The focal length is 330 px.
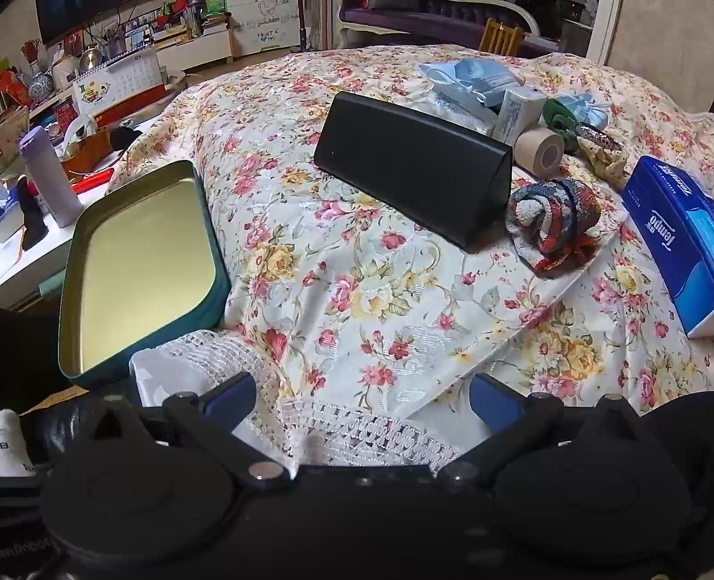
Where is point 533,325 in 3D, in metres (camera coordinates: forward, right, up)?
(0.176, 0.097, -0.018)

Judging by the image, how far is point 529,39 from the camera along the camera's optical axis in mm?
1048

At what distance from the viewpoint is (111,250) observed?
33.6 cm

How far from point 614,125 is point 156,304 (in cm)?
73.2

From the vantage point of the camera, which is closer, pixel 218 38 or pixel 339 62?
pixel 339 62

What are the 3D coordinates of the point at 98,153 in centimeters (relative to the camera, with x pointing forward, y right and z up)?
(51.0, -59.5, 31.3)

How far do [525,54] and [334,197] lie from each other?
1.310 metres

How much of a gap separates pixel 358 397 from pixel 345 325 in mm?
47

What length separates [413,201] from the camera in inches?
9.03

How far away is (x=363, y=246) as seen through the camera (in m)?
0.227

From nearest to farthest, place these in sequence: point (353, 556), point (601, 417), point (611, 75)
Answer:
point (353, 556), point (601, 417), point (611, 75)

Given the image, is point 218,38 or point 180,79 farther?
point 218,38

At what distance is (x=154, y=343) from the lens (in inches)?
8.91

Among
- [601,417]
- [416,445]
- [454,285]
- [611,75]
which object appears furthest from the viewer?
[611,75]

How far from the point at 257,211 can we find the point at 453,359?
200mm

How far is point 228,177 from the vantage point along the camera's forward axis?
0.314 m

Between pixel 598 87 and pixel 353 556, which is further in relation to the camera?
pixel 598 87

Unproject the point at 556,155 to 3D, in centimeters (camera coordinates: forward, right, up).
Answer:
(25.5, 17.7, 12.9)

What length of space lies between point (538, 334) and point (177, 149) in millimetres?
555

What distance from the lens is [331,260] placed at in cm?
22.4

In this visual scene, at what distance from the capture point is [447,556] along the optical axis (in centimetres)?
3.6

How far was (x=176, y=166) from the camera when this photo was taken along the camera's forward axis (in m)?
0.396

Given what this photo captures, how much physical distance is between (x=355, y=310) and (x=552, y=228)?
13.1 cm
